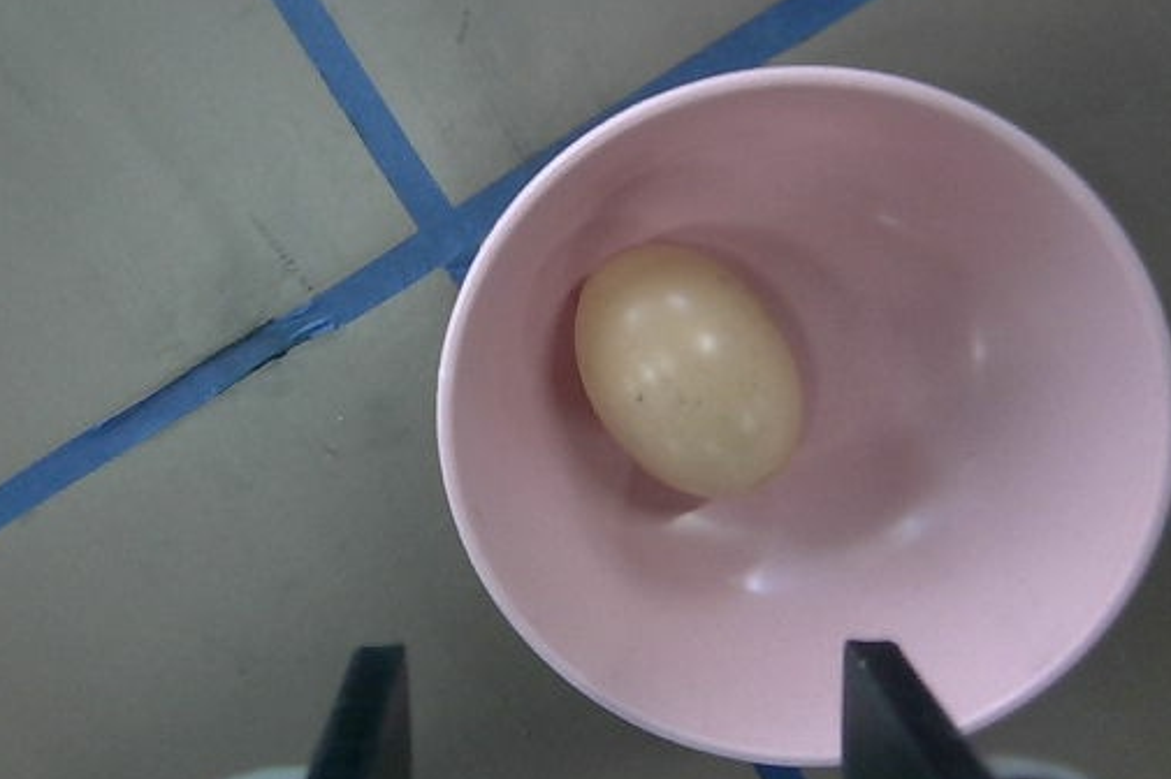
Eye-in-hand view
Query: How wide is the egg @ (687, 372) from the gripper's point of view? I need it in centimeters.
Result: ~5.8 cm
